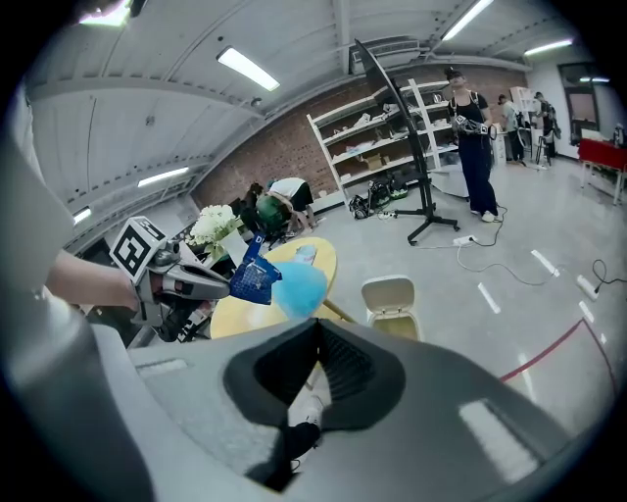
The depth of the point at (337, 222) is 2.8 m.
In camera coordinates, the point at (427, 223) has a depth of 1.4 m.
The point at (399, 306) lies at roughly 0.5 m from the camera.
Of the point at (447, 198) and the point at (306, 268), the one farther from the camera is the point at (447, 198).
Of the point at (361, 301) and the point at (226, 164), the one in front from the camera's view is the point at (361, 301).
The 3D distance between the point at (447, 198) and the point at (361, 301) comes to 2.1 m.
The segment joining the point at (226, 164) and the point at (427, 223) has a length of 4.7 m.
